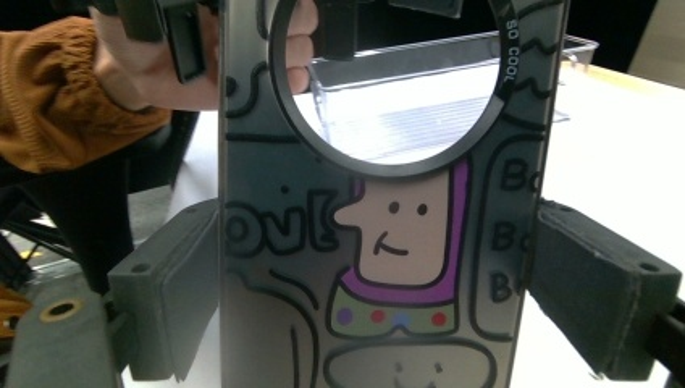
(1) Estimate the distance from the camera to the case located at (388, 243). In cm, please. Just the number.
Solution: 7.5
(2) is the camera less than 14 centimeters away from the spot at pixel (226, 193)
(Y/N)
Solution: Y
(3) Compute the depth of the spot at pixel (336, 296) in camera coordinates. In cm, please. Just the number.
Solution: 7.8
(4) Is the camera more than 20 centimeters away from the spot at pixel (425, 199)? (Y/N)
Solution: N
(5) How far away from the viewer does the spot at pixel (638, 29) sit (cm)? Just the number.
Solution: 109.7
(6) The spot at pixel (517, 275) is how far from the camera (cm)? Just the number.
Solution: 7.8
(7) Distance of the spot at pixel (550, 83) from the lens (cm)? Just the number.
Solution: 7.1
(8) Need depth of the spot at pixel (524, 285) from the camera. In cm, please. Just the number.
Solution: 7.9
